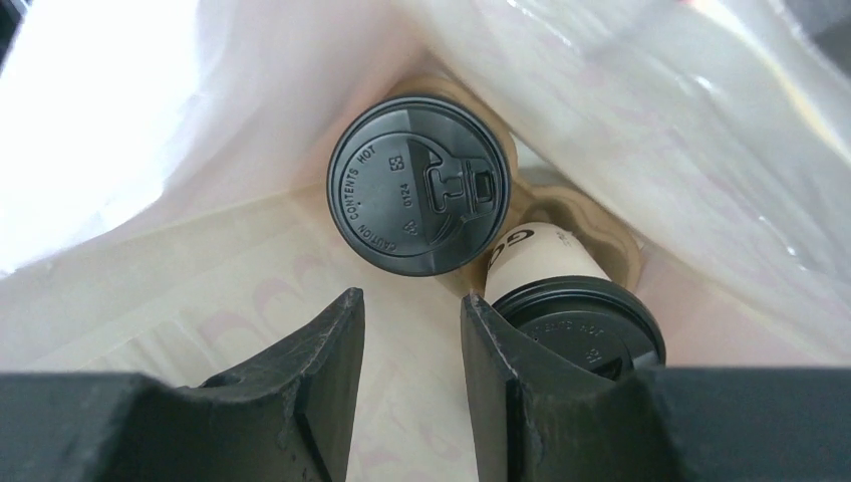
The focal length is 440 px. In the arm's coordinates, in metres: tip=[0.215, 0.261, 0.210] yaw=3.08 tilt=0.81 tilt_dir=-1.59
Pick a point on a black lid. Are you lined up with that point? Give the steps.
Black lid: pixel (417, 170)
Spot straight below the gripper: (418, 276)
Offset right in the picture ≈ 0.000 m
Offset up in the picture ≈ 0.049 m
Picture right, in the arm's axes = (cos(yaw), sin(yaw)) = (cos(3.08), sin(3.08)) = (-0.998, 0.062)
Picture up, in the arm's axes = (-sin(yaw), cos(yaw)) = (-0.062, -0.998)
Move = offset right × picture right + offset up × picture up = 0.000 × (-0.998, 0.062) + 0.049 × (-0.062, -0.998) = (-0.003, -0.049) m
Target = tip + move = (0.215, 0.261) + (-0.003, -0.049) = (0.212, 0.212) m
Distance to move = √((-0.003)² + (-0.049)²) = 0.049 m
Lined up (within 0.02 m)? 0.049 ≥ 0.02, so no
